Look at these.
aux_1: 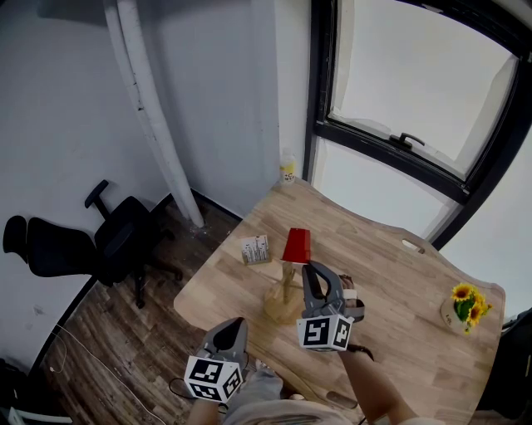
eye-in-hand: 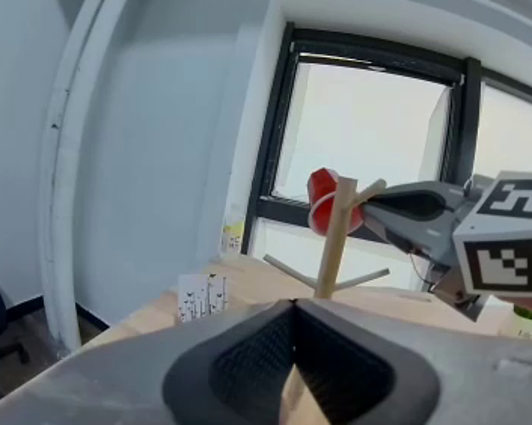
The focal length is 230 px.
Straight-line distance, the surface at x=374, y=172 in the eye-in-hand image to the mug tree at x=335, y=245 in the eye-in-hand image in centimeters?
88.4 cm.
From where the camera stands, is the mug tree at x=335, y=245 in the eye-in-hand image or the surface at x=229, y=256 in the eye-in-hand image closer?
The mug tree at x=335, y=245 in the eye-in-hand image.
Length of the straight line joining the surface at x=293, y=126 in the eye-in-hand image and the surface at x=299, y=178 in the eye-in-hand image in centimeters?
26.0 cm.
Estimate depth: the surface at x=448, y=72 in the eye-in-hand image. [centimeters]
72.7 cm.
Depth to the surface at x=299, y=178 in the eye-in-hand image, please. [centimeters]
107.2 cm.
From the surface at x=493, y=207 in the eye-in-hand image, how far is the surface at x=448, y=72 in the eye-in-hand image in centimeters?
109.1 cm.
